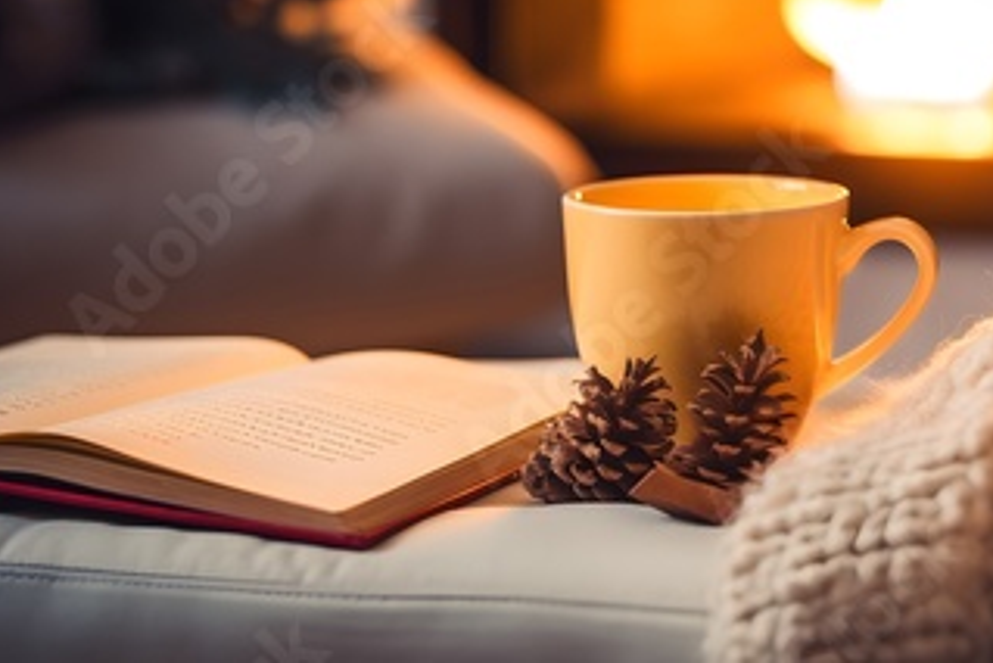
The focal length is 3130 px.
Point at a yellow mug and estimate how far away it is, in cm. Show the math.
Position in the image: (726, 275)
Edge pixels: (568, 269), (932, 287)
Size in the image = sqrt((932 - 568)^2 + (287 - 269)^2) = 364 px
True size ≈ 11.4 cm
Distance = focal length * true size / size in the image = 3130 * 11.4 / 364 = 98.0 cm
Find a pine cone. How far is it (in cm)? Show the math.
Position in the image: (605, 437)
Edge pixels: (536, 496), (664, 381)
Size in the image = sqrt((664 - 536)^2 + (496 - 381)^2) = 172 px
True size ≈ 5.2 cm
Distance = focal length * true size / size in the image = 3130 * 5.2 / 172 = 94.6 cm
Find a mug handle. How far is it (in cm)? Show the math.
Position in the image: (907, 306)
Edge pixels: (820, 393), (907, 219)
Size in the image = sqrt((907 - 820)^2 + (393 - 219)^2) = 195 px
True size ≈ 6.4 cm
Distance = focal length * true size / size in the image = 3130 * 6.4 / 195 = 102.7 cm
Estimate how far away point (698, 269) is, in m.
0.967
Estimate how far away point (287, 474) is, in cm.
92.3
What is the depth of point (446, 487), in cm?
93.6
